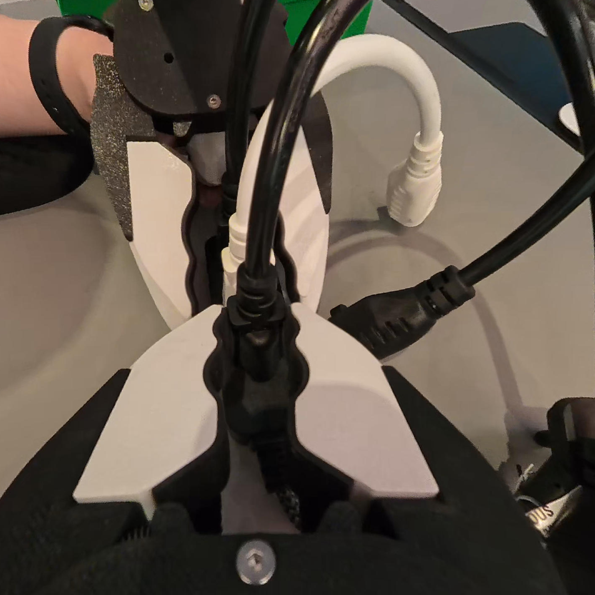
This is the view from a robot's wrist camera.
Question: Is the black plug near 257,373 nearer to the camera than point 64,237, or the other way round?
Answer: the black plug near 257,373

Question: distance camera point 84,213
Answer: 23.6 centimeters

Question: From the camera, how far is point 180,42?
Answer: 14.2 centimeters

Question: What distance separates point 212,85 from the camera?
Answer: 14.6 centimeters

